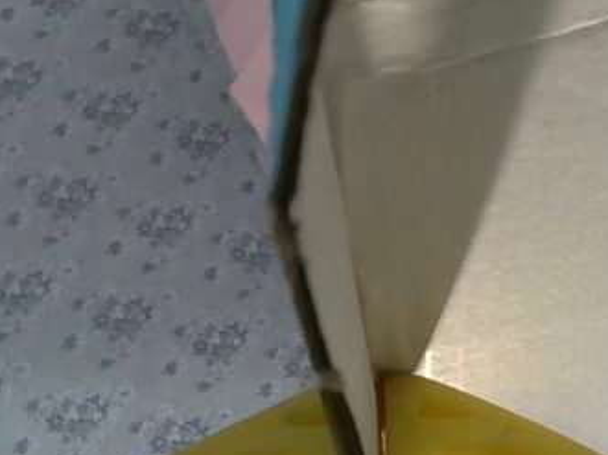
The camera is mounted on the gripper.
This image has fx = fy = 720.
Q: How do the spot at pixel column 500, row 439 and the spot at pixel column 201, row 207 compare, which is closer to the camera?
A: The spot at pixel column 500, row 439
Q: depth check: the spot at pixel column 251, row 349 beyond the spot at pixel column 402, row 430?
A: Yes
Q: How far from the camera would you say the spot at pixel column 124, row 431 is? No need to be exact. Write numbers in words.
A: Sixty-five centimetres
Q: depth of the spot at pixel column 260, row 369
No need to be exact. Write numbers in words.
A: Sixty-seven centimetres
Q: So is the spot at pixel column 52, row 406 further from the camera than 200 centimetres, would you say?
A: No
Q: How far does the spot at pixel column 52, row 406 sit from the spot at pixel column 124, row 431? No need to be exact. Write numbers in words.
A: Six centimetres
